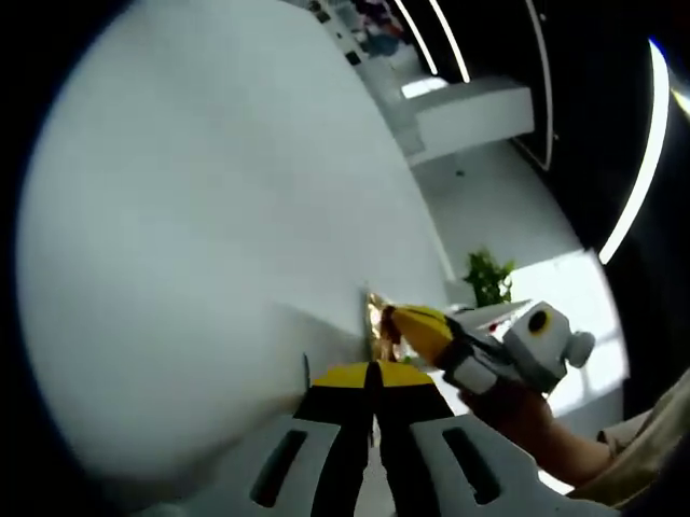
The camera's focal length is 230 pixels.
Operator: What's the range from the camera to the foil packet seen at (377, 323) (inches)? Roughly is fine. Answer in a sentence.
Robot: From the lens, the foil packet seen at (377, 323) is about 7 inches away.
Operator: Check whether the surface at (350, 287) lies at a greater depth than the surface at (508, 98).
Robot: no
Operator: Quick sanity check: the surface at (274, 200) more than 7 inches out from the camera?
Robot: no
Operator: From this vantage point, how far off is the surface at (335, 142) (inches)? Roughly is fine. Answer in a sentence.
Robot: The surface at (335, 142) lies at roughly 11 inches from the camera.
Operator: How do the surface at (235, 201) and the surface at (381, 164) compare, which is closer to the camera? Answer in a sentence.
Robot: Comparing the surface at (235, 201) and the surface at (381, 164), the smaller distance from the camera belongs to the surface at (235, 201).
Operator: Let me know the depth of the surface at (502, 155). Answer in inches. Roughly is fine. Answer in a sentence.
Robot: In this image, the depth of the surface at (502, 155) is roughly 109 inches.
